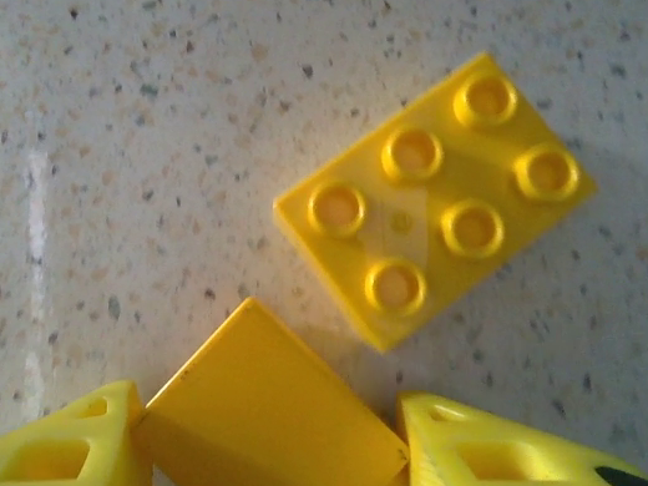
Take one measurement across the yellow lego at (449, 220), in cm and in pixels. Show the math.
Actual size ≈ 3.1 cm
Edges: (379, 127), (489, 273)
Size in pixels = √((489 - 379)² + (273 - 127)²) = 183 px
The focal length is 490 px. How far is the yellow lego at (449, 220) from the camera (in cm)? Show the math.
Distance = focal length × actual size / size in pixels = 490 × 3.1 / 183 = 8.3 cm
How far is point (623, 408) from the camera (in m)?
0.097
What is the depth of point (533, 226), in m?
0.082
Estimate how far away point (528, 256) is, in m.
0.101
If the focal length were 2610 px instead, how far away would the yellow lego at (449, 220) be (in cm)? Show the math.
Distance = focal length × actual size / size in pixels = 2610 × 3.1 / 183 = 44.2 cm
